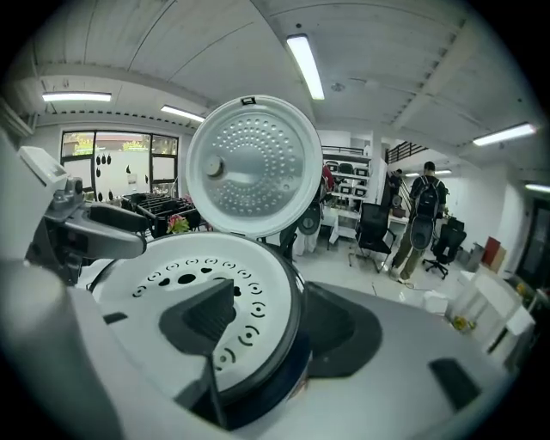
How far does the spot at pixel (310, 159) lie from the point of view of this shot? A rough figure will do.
Close to 0.19 metres.

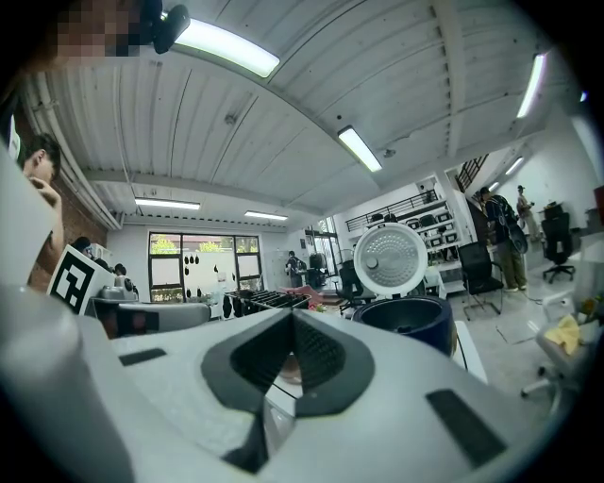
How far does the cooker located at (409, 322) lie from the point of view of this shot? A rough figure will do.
Close to 0.34 metres.

